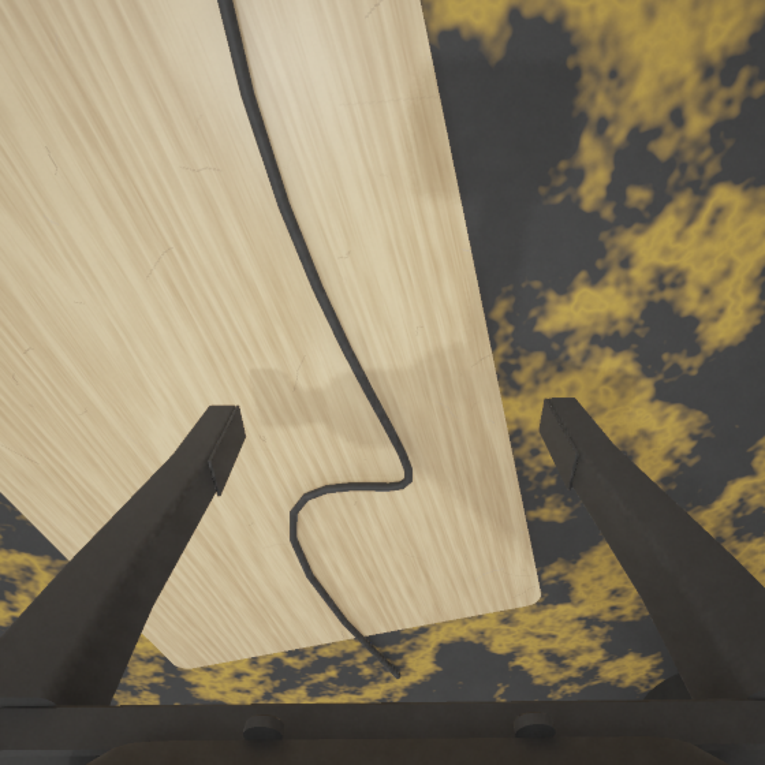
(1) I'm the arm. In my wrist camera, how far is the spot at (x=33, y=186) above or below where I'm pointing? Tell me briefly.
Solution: Nudge it 6.1 cm up.
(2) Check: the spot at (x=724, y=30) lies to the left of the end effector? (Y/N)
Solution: N.
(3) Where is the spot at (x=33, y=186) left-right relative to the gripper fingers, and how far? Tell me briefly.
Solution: Around 10.2 cm to the left.
